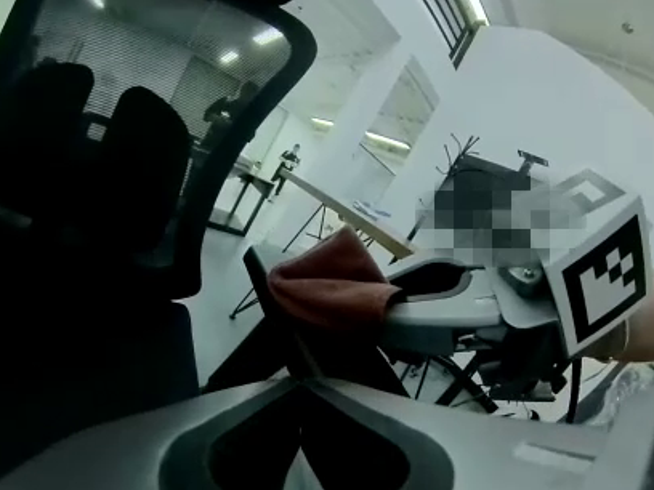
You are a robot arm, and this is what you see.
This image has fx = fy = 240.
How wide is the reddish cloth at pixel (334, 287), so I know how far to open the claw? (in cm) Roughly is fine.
7 centimetres
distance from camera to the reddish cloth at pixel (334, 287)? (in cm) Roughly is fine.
15 centimetres
